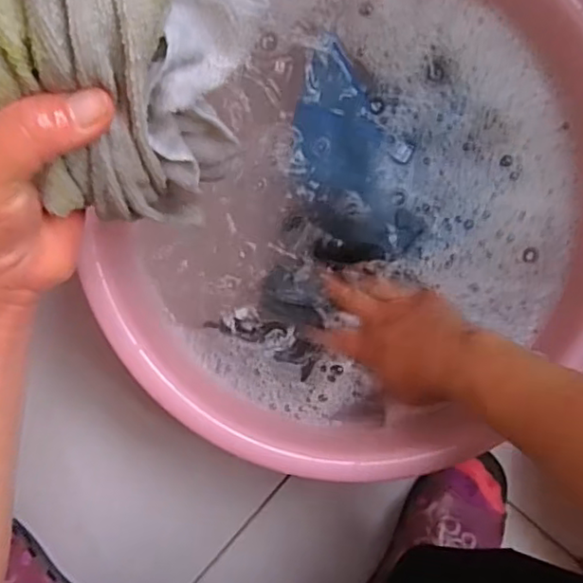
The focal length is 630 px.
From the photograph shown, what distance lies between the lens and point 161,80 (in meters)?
0.23

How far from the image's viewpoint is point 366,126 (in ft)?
1.59

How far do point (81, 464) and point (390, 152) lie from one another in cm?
39.5

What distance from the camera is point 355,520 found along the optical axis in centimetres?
60.9

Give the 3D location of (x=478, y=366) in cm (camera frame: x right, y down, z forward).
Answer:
(12.0, 4.8, 39.9)

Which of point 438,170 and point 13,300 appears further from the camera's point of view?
point 438,170

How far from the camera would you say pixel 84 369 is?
57.4cm

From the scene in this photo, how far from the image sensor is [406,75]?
48.1cm

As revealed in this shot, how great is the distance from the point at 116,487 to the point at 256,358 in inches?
8.37

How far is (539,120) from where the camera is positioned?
0.48 metres

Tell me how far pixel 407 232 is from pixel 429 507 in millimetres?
258

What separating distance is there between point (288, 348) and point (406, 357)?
0.10m

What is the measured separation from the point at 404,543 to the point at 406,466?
6.18 inches

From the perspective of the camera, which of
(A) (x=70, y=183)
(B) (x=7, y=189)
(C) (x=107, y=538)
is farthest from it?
(C) (x=107, y=538)

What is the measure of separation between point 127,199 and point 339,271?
25.4cm

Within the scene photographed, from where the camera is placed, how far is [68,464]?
1.894ft

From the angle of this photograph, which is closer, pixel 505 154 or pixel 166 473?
pixel 505 154

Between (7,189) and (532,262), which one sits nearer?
(7,189)

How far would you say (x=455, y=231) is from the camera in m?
0.49

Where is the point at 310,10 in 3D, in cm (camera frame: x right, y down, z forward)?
(1.5, -21.2, 47.7)

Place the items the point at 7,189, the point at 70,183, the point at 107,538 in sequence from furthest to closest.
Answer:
1. the point at 107,538
2. the point at 70,183
3. the point at 7,189

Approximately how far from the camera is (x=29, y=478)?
0.56m

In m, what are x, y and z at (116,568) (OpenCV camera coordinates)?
(-0.165, 0.262, 0.589)
